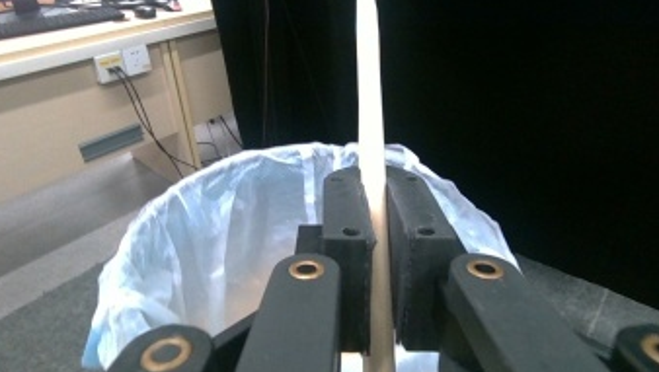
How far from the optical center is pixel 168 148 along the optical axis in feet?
5.303

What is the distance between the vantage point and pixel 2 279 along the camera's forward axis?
142.8 cm

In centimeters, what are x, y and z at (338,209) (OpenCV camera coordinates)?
(0.2, 0.5, 8.7)

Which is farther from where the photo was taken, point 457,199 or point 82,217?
point 82,217

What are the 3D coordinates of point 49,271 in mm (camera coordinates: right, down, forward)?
(-976, 299, 1461)

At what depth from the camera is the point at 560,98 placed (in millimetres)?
1020

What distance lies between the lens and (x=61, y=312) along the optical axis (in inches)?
51.57

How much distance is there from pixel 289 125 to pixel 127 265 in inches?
51.57

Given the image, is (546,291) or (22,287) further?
(22,287)

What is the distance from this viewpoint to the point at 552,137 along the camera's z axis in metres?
1.077

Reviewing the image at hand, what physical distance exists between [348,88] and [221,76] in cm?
56.2

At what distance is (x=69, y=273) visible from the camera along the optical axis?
1.447 meters

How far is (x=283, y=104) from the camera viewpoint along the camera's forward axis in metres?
1.481

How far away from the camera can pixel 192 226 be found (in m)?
0.323

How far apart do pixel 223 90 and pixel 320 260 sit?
5.668 feet

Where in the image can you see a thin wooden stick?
(367, 92)

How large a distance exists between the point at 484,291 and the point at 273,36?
1.388m

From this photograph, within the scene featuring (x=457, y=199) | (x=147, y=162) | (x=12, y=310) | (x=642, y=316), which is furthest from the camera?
(x=147, y=162)
